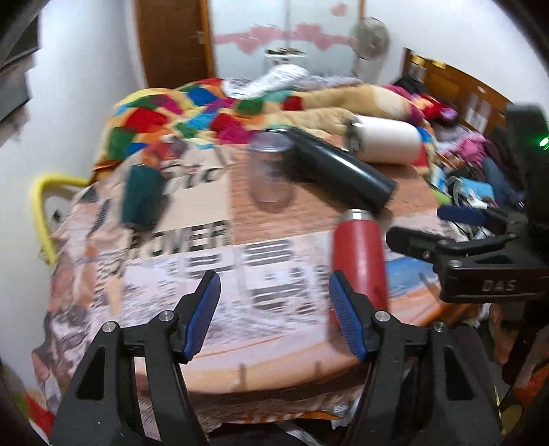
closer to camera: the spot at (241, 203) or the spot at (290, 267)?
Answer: The spot at (290, 267) is nearer the lens.
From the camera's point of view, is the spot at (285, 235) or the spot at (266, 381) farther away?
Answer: Probably the spot at (285, 235).
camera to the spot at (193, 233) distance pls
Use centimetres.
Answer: 27.8 cm, roughly.
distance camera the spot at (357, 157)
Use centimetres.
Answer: Somewhere near 32.8 cm.
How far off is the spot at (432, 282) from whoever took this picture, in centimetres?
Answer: Somewhere near 21.7 cm.
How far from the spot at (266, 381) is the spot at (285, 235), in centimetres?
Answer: ~17.7 cm
